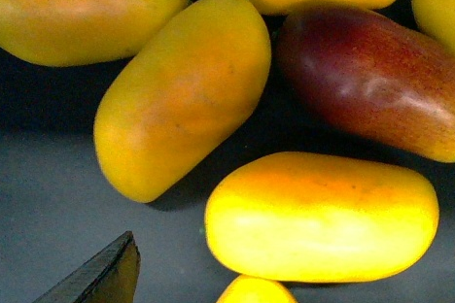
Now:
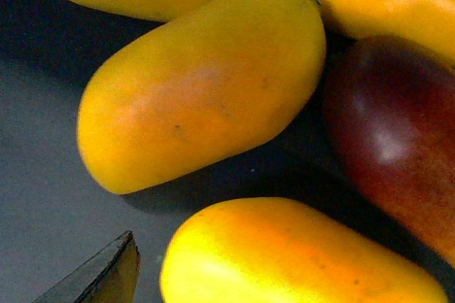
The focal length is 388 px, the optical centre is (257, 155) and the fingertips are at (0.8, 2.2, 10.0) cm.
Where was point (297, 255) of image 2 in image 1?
[302, 183]
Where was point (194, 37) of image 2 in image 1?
[165, 53]
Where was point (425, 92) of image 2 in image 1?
[351, 32]
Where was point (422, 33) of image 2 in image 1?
out of view
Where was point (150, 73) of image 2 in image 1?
[142, 93]
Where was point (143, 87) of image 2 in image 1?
[141, 105]
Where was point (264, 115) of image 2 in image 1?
[240, 93]
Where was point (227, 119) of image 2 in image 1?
[213, 107]
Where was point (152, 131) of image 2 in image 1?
[159, 136]
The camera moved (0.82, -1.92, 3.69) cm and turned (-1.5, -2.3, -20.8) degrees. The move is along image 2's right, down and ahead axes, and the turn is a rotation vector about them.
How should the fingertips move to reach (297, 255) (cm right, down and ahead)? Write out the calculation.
In image 1: (302, 183)
Lens distortion: small
With the camera's turn undone = (302, 183) rotated by (1.5, 2.3, 20.8) degrees = (306, 190)
Parallax in y = 190 - 255 = -65 px
Pixels from centre = 190 - 155 = 35 px
Depth = (focal length * move down - pixels from centre * move ahead) / parallax = (388 * (-1.92) - 35 * 3.69) / (-65) = (-744.96 - 129.15) / (-65) = -874.11 / (-65) = 13.4 cm
Right of the camera = (x - centre x) * depth / focal length = (297 - 257) * 13.4 / 388 = 1.4 cm
Down from the camera = (y - centre y) * depth / focal length = (255 - 155) * 13.4 / 388 = 3.5 cm
Offset = (right, down, depth) - fingertips = (1.4, 3.5, 13.4) - (0.8, 2.2, 10.0) = (0.6, 1.3, 3.4) cm
Between the fingers? no
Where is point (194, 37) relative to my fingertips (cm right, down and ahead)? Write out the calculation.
In image 1: (165, 53)
Lens distortion: small
With the camera's turn undone = (165, 53) rotated by (1.5, 2.3, 20.8) degrees = (224, 20)
Parallax in x = 224 - 194 = 30 px
Pixels from centre = 224 - 257 = -33 px
Depth = (focal length * move right - pixels from centre * move ahead) / parallax = (388 * 0.82 - (-33) * 3.69) / 30 = (318.16 - (-121.77)) / 30 = 439.93 / 30 = 14.7 cm
Right of the camera = (x - centre x) * depth / focal length = (194 - 257) * 14.7 / 388 = -2.4 cm
Down from the camera = (y - centre y) * depth / focal length = (37 - 155) * 14.7 / 388 = -4.5 cm
Offset = (right, down, depth) - fingertips = (-2.4, -4.5, 14.7) - (0.8, 2.2, 10.0) = (-3.2, -6.7, 4.7) cm
Between the fingers? no
